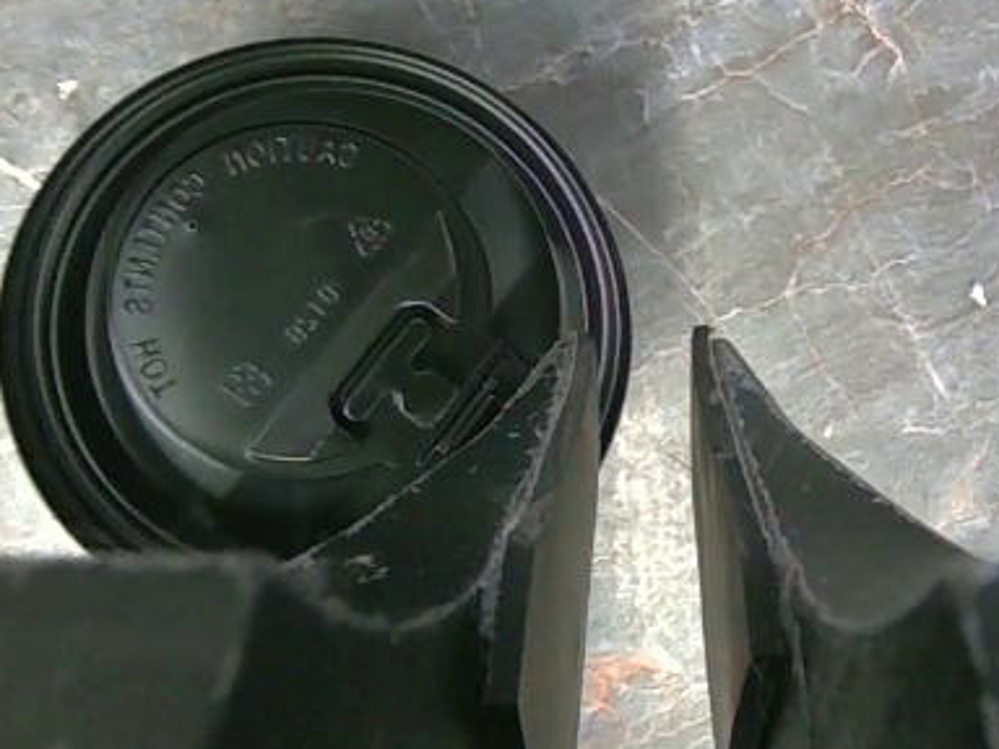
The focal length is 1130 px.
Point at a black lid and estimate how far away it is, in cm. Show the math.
Location: (313, 256)
Edge pixels: (6, 397), (581, 182)
Size in pixels = sqrt((581 - 6)**2 + (397 - 182)**2) = 614 px
True size ~ 9.1 cm
Distance = focal length * true size / size in pixels = 1130 * 9.1 / 614 = 16.7 cm
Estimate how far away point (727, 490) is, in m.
0.094
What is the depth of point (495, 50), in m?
0.206
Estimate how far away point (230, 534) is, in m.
0.173
